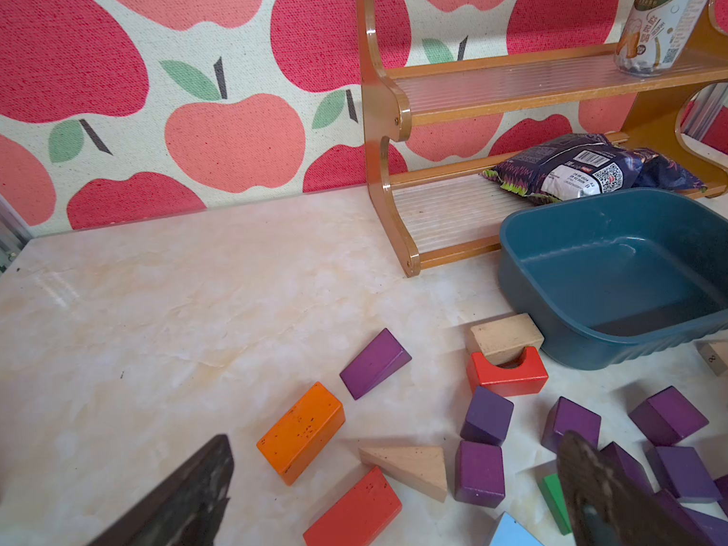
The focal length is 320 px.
For an arm entering from the right edge of the camera's view, which of the orange block at (296,440) or the light-blue block at (509,535) is first in line?

The light-blue block

Which has less clearance from the photo's top edge, the orange block at (296,440) or the light-blue block at (509,535)?

The orange block

Sliding the orange block at (296,440) toward the plain wood block at (413,465)? Push it right or left, as the camera sees it?

Right

If this photo were flipped upside down, would the orange block at (296,440) appear below the light-blue block at (509,535)?

Yes

